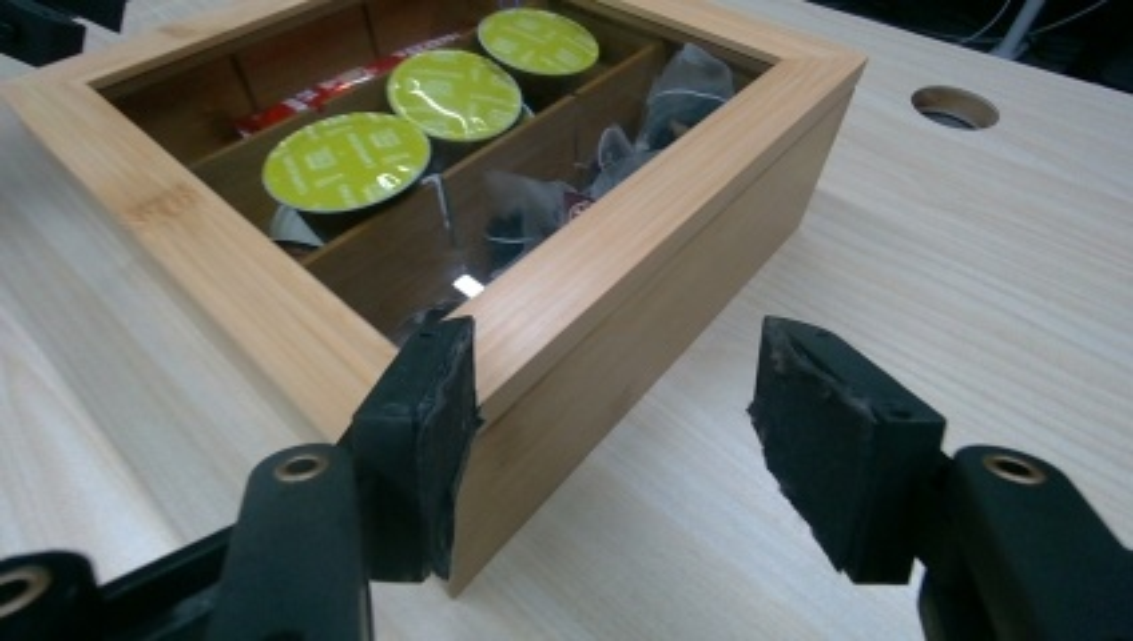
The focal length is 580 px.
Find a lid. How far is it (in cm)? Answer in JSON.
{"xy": [351, 158], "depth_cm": 18.7}
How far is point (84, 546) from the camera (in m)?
0.191
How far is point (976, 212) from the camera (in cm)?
29.5
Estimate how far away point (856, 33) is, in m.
0.420
